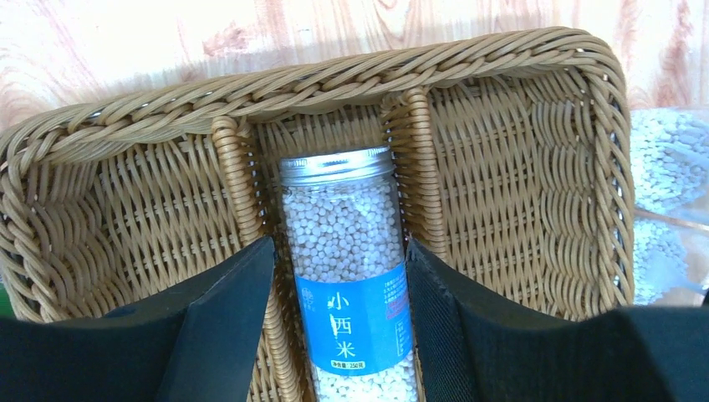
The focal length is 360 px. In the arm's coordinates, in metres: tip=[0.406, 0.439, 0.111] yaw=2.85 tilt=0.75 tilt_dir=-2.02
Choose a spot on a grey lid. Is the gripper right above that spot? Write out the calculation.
Grey lid: pixel (360, 163)
Where the gripper would land: (333, 237)
Offset right in the picture ≈ 0.013 m
Offset up in the picture ≈ 0.033 m
Picture right, in the arm's axes = (cos(yaw), sin(yaw)) = (cos(2.85), sin(2.85)) = (-0.958, 0.287)
Picture up, in the arm's axes = (-sin(yaw), cos(yaw)) = (-0.287, -0.958)
Move = offset right × picture right + offset up × picture up = 0.013 × (-0.958, 0.287) + 0.033 × (-0.287, -0.958) = (-0.022, -0.028) m
Target = tip + move = (0.406, 0.439) + (-0.022, -0.028) = (0.384, 0.411) m
Distance to move = √((-0.022)² + (-0.028)²) = 0.036 m
Lined up (within 0.02 m)? 0.036 ≥ 0.02, so no
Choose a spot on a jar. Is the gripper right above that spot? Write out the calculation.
Jar: pixel (340, 194)
Where the gripper would land: (333, 237)
Offset right in the picture ≈ 0.004 m
Offset up in the picture ≈ 0.019 m
Picture right, in the arm's axes = (cos(yaw), sin(yaw)) = (cos(2.85), sin(2.85)) = (-0.958, 0.287)
Picture up, in the arm's axes = (-sin(yaw), cos(yaw)) = (-0.287, -0.958)
Move = offset right × picture right + offset up × picture up = 0.004 × (-0.958, 0.287) + 0.019 × (-0.287, -0.958) = (-0.009, -0.017) m
Target = tip + move = (0.406, 0.439) + (-0.009, -0.017) = (0.397, 0.422) m
Distance to move = √((-0.009)² + (-0.017)²) = 0.019 m
Lined up (within 0.02 m)? 0.019 < 0.02, so yes
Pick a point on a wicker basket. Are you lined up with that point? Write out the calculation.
Wicker basket: pixel (139, 175)
Where the gripper would land: (333, 237)
Offset right in the picture ≈ -0.105 m
Offset up in the picture ≈ 0.025 m
Picture right, in the arm's axes = (cos(yaw), sin(yaw)) = (cos(2.85), sin(2.85)) = (-0.958, 0.287)
Picture up, in the arm's axes = (-sin(yaw), cos(yaw)) = (-0.287, -0.958)
Move = offset right × picture right + offset up × picture up = -0.105 × (-0.958, 0.287) + 0.025 × (-0.287, -0.958) = (0.093, -0.054) m
Target = tip + move = (0.406, 0.439) + (0.093, -0.054) = (0.499, 0.385) m
Distance to move = √(0.093² + (-0.054)²) = 0.108 m
Lined up (within 0.02 m)? 0.108 ≥ 0.02, so no
